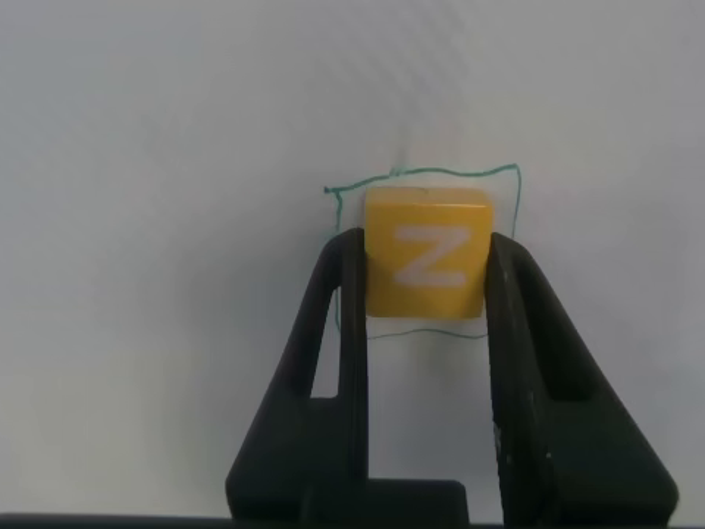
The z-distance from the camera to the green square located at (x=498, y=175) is 4.8 in.
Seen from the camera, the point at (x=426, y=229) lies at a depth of 4.3 in.
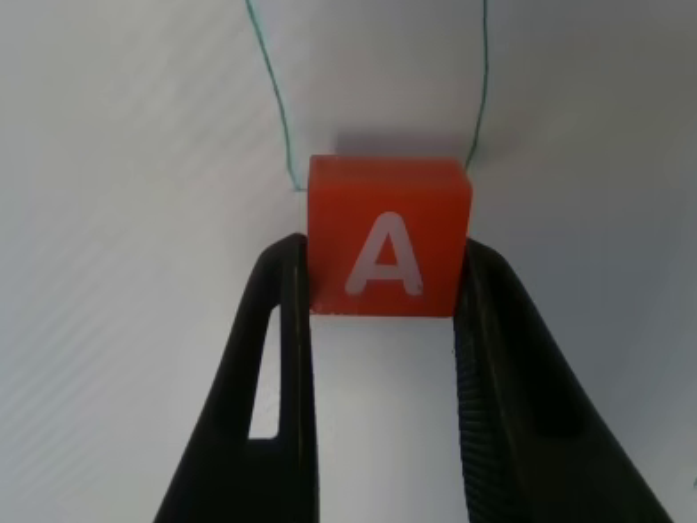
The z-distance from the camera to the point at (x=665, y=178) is 5.4 in.
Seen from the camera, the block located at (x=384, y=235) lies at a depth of 4.5 in.
